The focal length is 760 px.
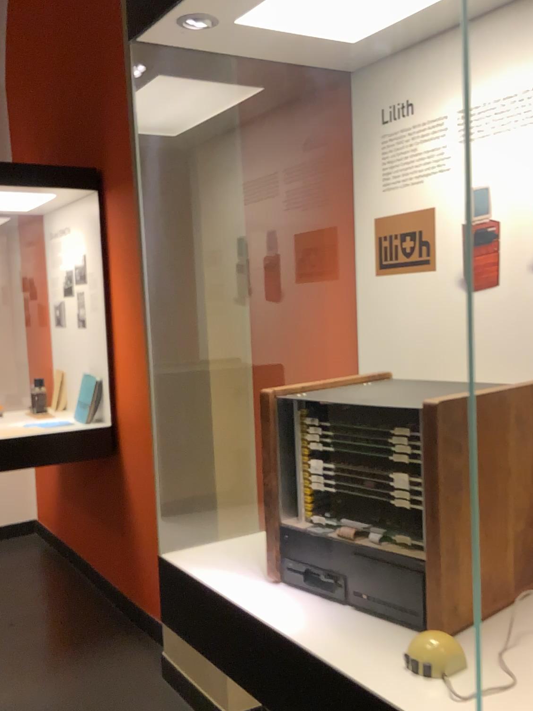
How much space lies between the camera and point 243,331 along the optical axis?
2.42m

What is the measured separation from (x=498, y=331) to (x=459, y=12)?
602 millimetres

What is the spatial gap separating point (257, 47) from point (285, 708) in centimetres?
126

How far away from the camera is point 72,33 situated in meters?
3.72

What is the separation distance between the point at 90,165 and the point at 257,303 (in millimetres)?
1672

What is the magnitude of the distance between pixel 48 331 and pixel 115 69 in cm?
162

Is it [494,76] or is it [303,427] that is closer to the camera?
[494,76]

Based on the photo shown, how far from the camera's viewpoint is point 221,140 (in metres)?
2.41

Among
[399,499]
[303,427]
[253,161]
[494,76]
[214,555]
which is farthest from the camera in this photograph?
[253,161]

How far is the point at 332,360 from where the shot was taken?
6.59 ft

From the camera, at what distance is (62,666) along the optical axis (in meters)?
3.05

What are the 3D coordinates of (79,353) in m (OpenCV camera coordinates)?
(-0.96, -0.01, 3.92)

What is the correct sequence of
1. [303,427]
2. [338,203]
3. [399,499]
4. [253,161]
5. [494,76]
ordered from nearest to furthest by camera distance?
1. [494,76]
2. [399,499]
3. [303,427]
4. [338,203]
5. [253,161]

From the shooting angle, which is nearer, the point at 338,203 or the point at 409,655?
the point at 409,655

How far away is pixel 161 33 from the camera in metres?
1.48

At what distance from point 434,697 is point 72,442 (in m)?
2.71

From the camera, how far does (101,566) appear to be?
153 inches

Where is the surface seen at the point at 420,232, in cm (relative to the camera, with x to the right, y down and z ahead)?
(34, -27, 171)

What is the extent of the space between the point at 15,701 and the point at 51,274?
2203mm

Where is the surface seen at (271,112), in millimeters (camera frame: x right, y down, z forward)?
(15, -720, 2265)

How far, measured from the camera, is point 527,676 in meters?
1.06

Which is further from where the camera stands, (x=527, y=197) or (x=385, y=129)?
(x=385, y=129)

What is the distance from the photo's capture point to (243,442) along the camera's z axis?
7.90 feet
